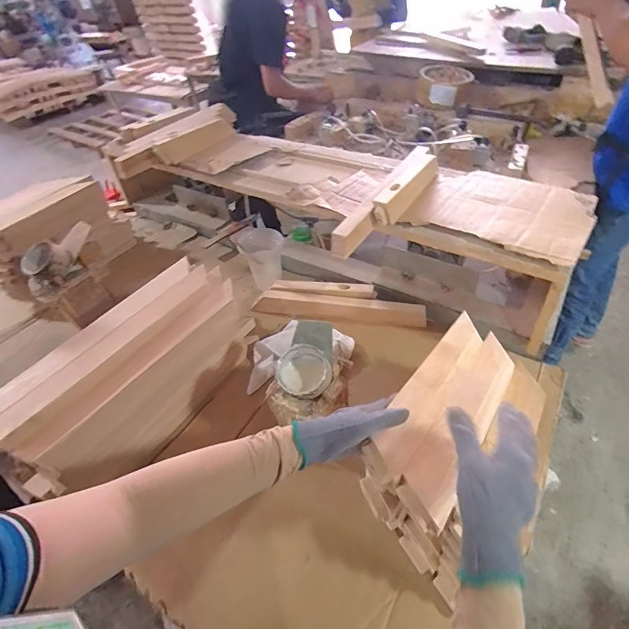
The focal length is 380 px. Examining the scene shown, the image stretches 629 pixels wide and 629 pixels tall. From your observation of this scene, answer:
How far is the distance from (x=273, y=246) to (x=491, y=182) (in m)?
0.563

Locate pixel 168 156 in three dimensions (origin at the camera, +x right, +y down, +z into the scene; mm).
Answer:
(-425, -465, 1156)

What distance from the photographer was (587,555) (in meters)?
1.138

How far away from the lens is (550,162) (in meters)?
1.388

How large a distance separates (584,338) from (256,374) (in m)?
1.665

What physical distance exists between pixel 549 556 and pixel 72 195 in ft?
6.045

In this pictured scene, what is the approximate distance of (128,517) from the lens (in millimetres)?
372

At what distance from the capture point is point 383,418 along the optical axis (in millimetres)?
474

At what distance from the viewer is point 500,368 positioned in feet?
1.779

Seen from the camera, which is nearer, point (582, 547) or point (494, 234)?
point (494, 234)

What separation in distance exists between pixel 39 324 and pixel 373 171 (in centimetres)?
99.3

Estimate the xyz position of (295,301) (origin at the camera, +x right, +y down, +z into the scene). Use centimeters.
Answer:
(-4.5, -3.4, 98.2)

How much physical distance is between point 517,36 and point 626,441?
2141 mm

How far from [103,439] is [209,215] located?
90.7 cm

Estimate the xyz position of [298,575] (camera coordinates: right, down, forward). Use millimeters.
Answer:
(-23, 397, 595)

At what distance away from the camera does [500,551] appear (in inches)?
11.16

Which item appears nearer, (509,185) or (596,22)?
(509,185)

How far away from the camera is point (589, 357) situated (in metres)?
1.685

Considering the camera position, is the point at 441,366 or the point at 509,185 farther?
the point at 509,185

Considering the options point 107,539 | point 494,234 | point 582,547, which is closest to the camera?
point 107,539

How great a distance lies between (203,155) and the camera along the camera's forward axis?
119.5 cm

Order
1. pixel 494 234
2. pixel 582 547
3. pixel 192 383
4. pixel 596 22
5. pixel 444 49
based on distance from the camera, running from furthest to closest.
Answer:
pixel 444 49
pixel 582 547
pixel 596 22
pixel 192 383
pixel 494 234

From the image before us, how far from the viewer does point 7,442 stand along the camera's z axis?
61.2 centimetres
